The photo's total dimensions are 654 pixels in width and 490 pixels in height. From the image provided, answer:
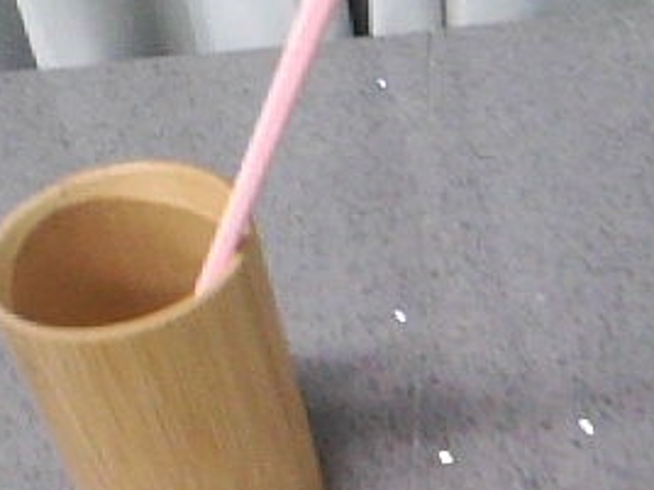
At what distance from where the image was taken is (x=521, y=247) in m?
0.521

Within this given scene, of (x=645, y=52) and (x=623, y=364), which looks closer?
(x=623, y=364)

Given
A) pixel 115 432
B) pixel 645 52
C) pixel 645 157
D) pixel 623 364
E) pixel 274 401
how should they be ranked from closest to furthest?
pixel 115 432
pixel 274 401
pixel 623 364
pixel 645 157
pixel 645 52

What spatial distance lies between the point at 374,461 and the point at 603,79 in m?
0.268

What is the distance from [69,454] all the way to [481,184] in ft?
0.877

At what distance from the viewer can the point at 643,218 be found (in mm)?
521

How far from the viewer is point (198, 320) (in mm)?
319

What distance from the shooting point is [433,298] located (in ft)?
1.650

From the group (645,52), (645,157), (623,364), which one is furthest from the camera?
(645,52)

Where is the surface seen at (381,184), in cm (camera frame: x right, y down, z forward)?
(2.6, -2.9, 57.2)

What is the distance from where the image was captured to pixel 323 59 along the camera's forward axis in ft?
2.206

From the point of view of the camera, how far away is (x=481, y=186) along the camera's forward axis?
21.96 inches

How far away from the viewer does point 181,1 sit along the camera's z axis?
715 millimetres

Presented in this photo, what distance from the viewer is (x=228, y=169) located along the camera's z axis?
604 millimetres

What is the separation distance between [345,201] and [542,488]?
0.197m

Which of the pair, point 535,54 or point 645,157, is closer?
point 645,157

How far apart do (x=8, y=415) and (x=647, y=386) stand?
0.833ft

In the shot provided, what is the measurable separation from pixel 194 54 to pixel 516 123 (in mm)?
227

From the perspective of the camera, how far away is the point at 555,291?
0.494 meters

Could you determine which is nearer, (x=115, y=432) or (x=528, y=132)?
(x=115, y=432)

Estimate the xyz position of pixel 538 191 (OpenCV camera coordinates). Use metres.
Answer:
(0.097, -0.025, 0.549)

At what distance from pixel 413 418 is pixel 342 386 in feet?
0.114

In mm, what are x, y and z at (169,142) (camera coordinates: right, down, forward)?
(-82, -53, 630)
